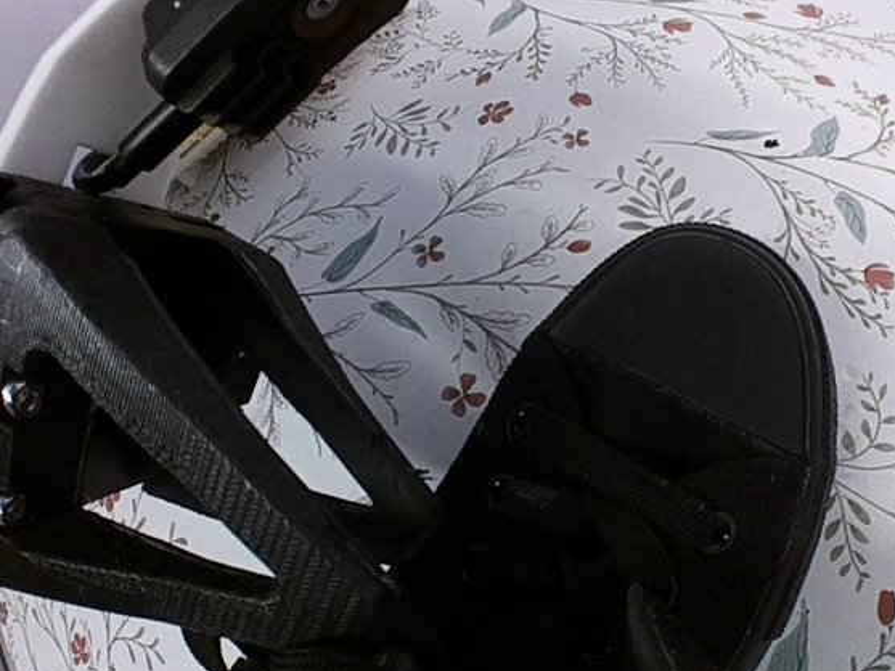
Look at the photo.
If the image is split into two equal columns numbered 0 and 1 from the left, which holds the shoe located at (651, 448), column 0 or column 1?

column 1

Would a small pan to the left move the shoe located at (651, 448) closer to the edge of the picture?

yes

